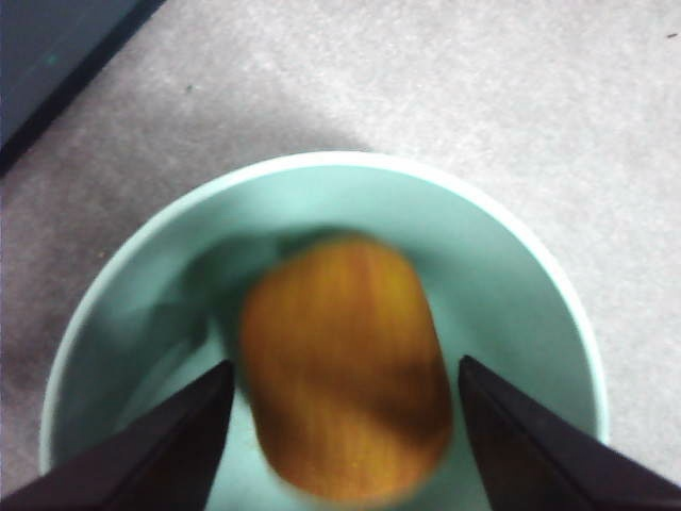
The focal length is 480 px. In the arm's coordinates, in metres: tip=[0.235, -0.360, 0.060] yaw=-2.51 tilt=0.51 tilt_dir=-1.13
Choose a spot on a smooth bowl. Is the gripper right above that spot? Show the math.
Smooth bowl: at (511, 266)
Going straight down, the gripper lands at: (352, 372)
Offset right in the image: about 0.038 m
Offset up in the image: about 0.027 m
Image right, in the arm's axes = (cos(yaw), sin(yaw)) = (cos(-2.51), sin(-2.51)) = (-0.807, -0.590)
Image up, in the arm's axes = (-sin(yaw), cos(yaw)) = (0.590, -0.807)
Move = offset right * image right + offset up * image up = 0.038 * (-0.807, -0.590) + 0.027 * (0.590, -0.807) = (-0.015, -0.044) m
Target = tip + move = (0.235, -0.360) + (-0.015, -0.044) = (0.220, -0.404) m
Length of the move = sqrt((-0.015)^2 + (-0.044)^2) = 0.046 m
Lined up (within 0.02 m)? 0.046 >= 0.02, so no
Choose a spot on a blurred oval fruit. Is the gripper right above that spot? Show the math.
Blurred oval fruit: at (343, 367)
Going straight down, the gripper lands at: (352, 372)
Offset right in the image: about -0.004 m
Offset up in the image: about 0.003 m
Image right, in the arm's axes = (cos(yaw), sin(yaw)) = (cos(-2.51), sin(-2.51)) = (-0.807, -0.590)
Image up, in the arm's axes = (-sin(yaw), cos(yaw)) = (0.590, -0.807)
Move = offset right * image right + offset up * image up = -0.004 * (-0.807, -0.590) + 0.003 * (0.590, -0.807) = (0.005, 0.000) m
Target = tip + move = (0.235, -0.360) + (0.005, 0.000) = (0.240, -0.360) m
Length of the move = sqrt(0.005^2 + 0.000^2) = 0.005 m
Lined up (within 0.02 m)? 0.005 < 0.02, so yes
